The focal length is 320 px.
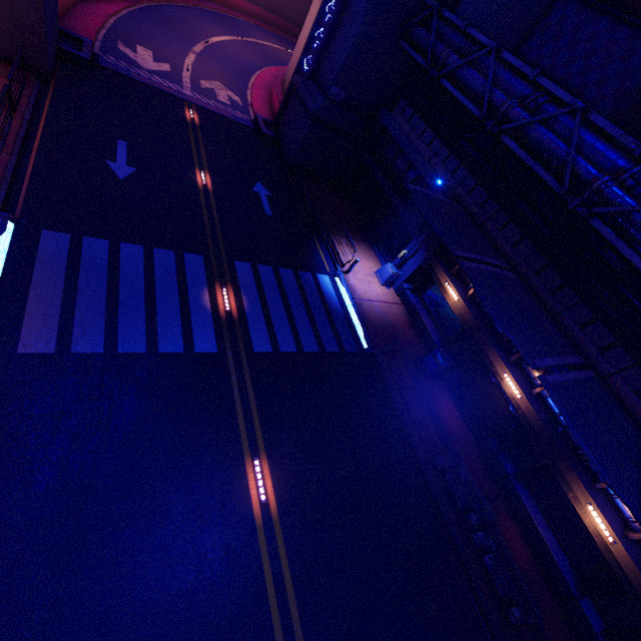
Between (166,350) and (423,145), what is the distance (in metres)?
16.6

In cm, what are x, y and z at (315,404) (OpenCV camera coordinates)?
(-16, 302, 1159)

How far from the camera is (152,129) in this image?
16500 millimetres

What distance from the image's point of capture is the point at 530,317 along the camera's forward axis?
10.6 metres

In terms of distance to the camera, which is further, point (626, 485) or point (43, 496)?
point (626, 485)

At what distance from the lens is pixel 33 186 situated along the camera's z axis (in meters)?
11.0

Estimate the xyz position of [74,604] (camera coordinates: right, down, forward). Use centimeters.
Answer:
(-470, 543, 612)

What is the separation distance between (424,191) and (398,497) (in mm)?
11723

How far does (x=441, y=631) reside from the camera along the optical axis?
9.16 metres

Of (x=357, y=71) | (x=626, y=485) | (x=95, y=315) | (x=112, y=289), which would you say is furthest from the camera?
(x=357, y=71)

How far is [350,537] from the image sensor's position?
30.9ft

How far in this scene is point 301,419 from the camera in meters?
10.9

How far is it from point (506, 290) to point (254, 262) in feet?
33.0

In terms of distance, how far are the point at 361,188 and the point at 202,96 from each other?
40.4 feet

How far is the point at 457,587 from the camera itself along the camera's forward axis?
33.4 ft

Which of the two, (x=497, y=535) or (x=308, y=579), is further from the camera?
(x=497, y=535)

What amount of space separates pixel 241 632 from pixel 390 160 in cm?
2183

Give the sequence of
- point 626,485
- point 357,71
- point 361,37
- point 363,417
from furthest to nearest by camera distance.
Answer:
point 357,71 > point 361,37 > point 363,417 > point 626,485

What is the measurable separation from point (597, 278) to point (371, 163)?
46.8 feet

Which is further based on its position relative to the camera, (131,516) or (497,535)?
(497,535)

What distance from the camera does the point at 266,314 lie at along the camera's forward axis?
42.4ft

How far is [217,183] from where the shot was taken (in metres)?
16.6

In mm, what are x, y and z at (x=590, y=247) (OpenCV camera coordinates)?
(9652, -2597, 11461)
